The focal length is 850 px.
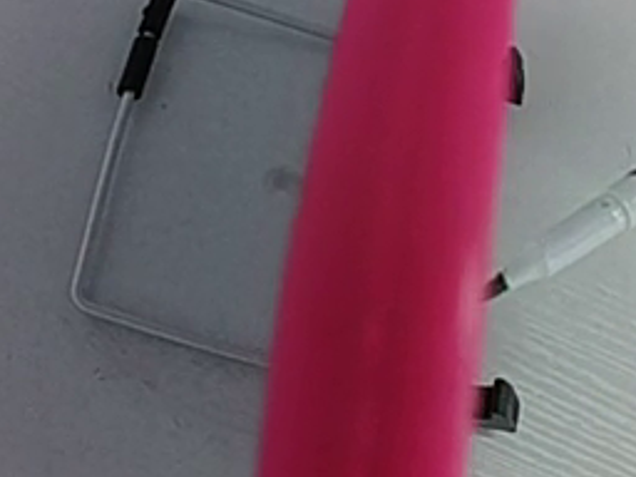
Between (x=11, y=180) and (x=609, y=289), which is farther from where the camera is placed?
(x=609, y=289)

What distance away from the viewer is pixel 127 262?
1.026ft

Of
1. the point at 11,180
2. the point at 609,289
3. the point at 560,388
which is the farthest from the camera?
the point at 609,289

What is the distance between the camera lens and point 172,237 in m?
0.321

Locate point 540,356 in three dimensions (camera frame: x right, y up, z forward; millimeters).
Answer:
(91, -49, 339)

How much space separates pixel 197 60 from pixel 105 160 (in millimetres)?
62

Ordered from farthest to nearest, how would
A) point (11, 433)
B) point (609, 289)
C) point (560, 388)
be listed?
point (609, 289) → point (560, 388) → point (11, 433)

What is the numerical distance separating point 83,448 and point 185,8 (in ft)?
0.637

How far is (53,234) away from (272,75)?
0.384ft

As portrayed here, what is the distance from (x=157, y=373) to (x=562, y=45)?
264 millimetres

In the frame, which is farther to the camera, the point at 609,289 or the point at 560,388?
the point at 609,289

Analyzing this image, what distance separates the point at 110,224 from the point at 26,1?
0.371 ft

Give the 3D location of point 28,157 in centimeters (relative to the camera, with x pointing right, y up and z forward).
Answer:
(-11.4, 3.1, 31.9)

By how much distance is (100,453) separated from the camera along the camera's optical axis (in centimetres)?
28.2

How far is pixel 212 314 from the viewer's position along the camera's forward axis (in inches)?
12.31

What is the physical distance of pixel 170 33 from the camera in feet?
1.175

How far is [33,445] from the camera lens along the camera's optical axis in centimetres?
27.7

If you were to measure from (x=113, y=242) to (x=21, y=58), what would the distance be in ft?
0.301

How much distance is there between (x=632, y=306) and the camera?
36.1cm

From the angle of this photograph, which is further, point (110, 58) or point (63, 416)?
point (110, 58)

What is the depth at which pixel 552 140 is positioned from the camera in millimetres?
388

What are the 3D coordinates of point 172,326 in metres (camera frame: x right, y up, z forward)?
(-0.053, -0.032, 0.307)

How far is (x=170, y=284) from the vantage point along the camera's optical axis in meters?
0.313
